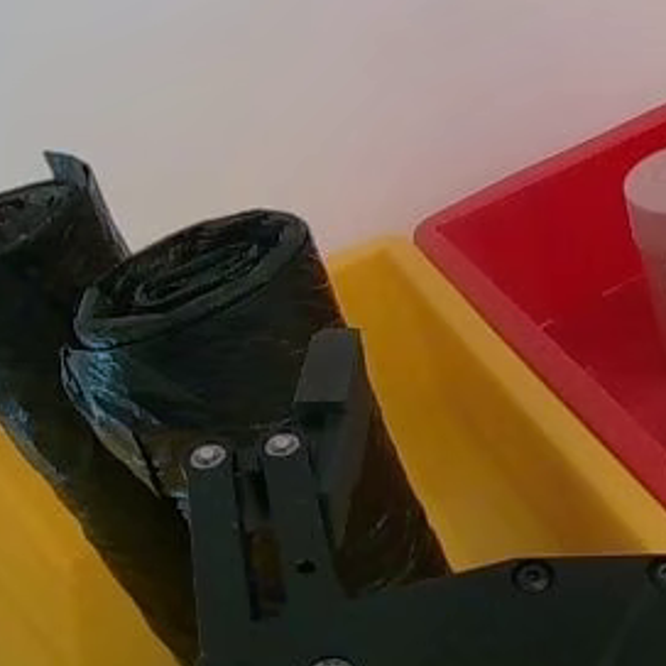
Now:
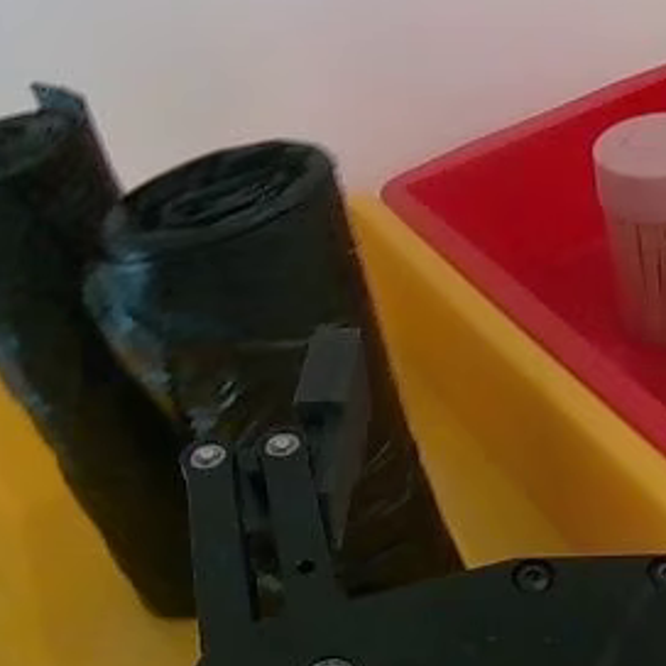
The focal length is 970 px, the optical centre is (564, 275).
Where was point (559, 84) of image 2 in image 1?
[604, 109]
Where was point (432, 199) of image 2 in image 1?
[462, 240]
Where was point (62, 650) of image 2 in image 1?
out of view
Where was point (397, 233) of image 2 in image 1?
[425, 276]
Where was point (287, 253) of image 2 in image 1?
[257, 334]
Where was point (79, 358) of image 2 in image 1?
[88, 429]
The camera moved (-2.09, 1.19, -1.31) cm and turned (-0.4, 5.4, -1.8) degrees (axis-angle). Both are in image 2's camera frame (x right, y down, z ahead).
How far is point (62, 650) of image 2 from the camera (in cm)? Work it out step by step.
Same point in image 1: out of view, so can't triangulate
Depth by eye ≈ 30.7 cm
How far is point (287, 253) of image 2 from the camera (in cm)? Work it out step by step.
Same point in image 1: (257, 334)
Lens distortion: small
Corrected for the turn = (257, 334) rotated by (0.4, -5.4, 1.8) degrees = (151, 318)
Parallax in x = 151 - 287 = -136 px
Pixels from centre = 151 - 564 = -413 px
Depth = (focal length × move right - pixels from centre × move ahead) / parallax = (970 × (-2.09) - (-413) × (-1.31)) / (-136) = (-2027.3 - 541.03) / (-136) = -2568.33 / (-136) = 18.9 cm
